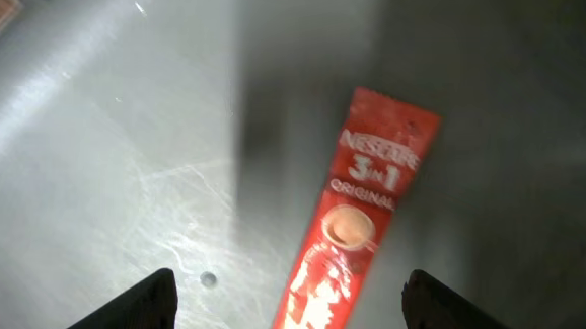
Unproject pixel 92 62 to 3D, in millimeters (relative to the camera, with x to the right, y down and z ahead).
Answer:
(-79, -40, 128)

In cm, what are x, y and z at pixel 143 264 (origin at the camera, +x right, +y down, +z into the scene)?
(-6.5, 4.4, 14.1)

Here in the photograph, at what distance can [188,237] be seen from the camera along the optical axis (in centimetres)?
13.9

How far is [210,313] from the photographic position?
5.65 inches

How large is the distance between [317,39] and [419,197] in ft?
0.245

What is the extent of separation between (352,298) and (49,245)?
133 mm

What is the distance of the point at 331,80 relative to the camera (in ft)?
0.427

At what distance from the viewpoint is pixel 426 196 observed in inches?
5.27

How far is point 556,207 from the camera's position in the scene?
0.133m

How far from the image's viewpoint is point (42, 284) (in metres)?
0.143

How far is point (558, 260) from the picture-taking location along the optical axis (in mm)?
135

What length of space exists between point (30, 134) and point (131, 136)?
0.042 meters

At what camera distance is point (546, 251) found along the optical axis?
134 mm

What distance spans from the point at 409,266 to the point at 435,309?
6.3 cm

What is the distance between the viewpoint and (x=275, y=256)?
5.49 inches

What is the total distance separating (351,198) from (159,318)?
8.0cm

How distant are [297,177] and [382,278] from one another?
2.20 inches

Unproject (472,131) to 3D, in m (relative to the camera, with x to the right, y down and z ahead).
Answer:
(0.071, -0.013, 0.130)
